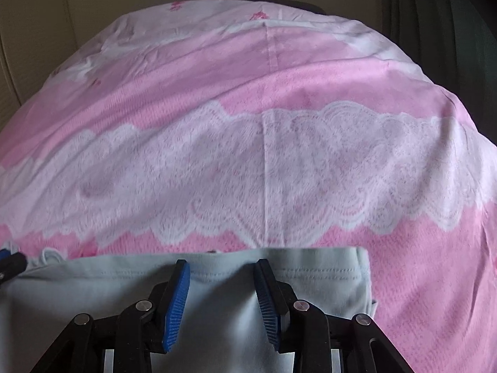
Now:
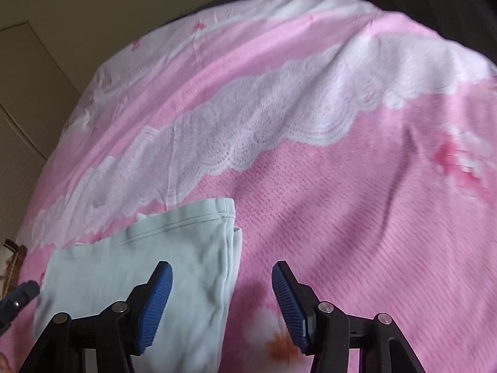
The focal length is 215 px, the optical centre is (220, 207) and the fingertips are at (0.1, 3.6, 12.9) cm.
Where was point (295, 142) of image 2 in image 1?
[430, 221]
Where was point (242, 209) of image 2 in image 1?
[380, 285]
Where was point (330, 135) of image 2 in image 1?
[450, 222]
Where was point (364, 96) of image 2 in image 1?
[466, 189]
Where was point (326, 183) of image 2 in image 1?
[441, 268]
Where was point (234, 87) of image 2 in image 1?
[350, 111]
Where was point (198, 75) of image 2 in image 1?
[297, 70]
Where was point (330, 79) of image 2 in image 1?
[449, 161]
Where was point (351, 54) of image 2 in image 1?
[455, 138]
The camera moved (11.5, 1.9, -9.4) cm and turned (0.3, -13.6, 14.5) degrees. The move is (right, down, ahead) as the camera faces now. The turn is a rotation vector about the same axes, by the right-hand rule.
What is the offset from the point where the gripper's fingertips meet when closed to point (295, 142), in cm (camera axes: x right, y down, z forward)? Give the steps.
Match in image 1: (430, 221)
Lens distortion: too large to triangulate
Estimated depth ≈ 15.7 cm
Right of the camera ≈ 5.8 cm
Down from the camera ≈ -5.1 cm
From the fingertips = (right, down, depth) - fingertips = (5.8, -5.1, 15.7) - (0.1, 3.6, 12.9) = (5.7, -8.7, 2.8) cm
Between the fingers? no
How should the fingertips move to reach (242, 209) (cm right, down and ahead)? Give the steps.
Match in image 1: (380, 285)
Lens distortion: too large to triangulate
Estimated depth ≈ 16.6 cm
Right of the camera = (x - centre x) · depth / focal length = (242 - 220) · 16.6 / 215 = 1.7 cm
Down from the camera = (y - centre y) · depth / focal length = (209 - 207) · 16.6 / 215 = 0.2 cm
From the fingertips = (right, down, depth) - fingertips = (1.7, 0.2, 16.6) - (0.1, 3.6, 12.9) = (1.6, -3.4, 3.7) cm
Between the fingers? no
